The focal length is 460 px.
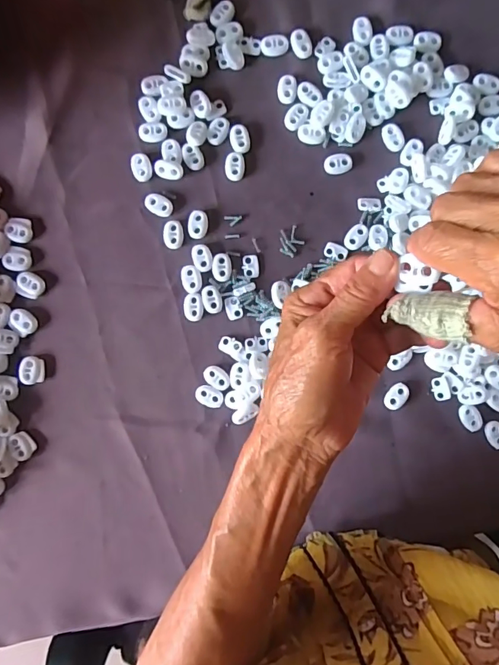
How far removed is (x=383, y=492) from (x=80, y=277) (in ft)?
0.992

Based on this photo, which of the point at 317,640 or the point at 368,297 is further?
the point at 317,640

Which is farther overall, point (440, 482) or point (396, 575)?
point (440, 482)

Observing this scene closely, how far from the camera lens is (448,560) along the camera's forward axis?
0.980ft

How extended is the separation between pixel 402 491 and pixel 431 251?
246 millimetres

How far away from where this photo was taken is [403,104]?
13.99 inches

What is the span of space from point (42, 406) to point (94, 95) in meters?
0.256

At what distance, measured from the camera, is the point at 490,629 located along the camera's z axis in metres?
0.268

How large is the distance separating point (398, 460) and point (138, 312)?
9.58 inches

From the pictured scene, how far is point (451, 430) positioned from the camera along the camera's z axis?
1.196 ft

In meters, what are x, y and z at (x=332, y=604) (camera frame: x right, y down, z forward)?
(0.059, 0.189, 0.318)

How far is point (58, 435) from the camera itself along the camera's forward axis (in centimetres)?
38.6

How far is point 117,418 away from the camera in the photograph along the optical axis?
38.3 cm

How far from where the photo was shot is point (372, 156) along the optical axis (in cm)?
36.8

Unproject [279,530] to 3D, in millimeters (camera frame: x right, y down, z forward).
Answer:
(18, 112, 261)

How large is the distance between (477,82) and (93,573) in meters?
0.502

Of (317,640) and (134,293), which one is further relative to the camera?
(134,293)

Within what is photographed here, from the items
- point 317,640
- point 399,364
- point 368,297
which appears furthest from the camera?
point 399,364

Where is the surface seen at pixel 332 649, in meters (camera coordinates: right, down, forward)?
(0.054, 0.203, 0.295)

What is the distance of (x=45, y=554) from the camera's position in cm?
38.4

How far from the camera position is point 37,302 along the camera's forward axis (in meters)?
0.383

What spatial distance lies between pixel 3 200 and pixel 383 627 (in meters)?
0.422

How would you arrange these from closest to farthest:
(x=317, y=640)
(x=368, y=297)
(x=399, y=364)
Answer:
(x=368, y=297)
(x=317, y=640)
(x=399, y=364)
